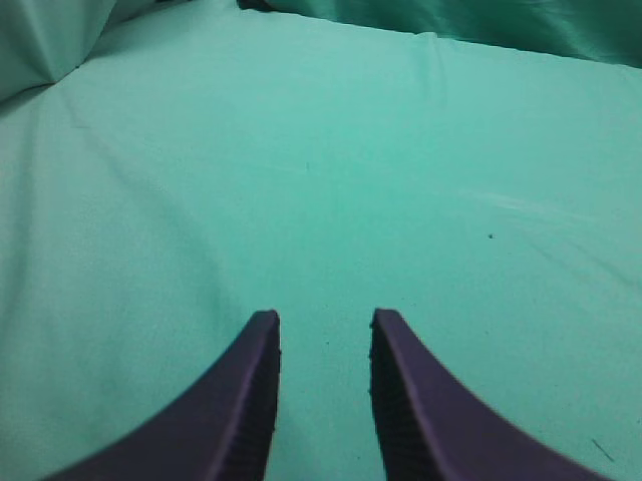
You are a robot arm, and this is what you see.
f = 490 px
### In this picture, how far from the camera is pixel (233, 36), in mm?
Roughly 555 mm.

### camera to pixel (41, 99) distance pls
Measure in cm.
Roughly 43.3 cm.

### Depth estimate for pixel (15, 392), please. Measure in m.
Roughly 0.240 m.

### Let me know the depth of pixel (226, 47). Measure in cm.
Roughly 53.5 cm.

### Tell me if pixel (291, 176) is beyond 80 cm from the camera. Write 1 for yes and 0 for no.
0

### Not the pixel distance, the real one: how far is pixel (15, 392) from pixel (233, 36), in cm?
Roughly 43.2 cm.

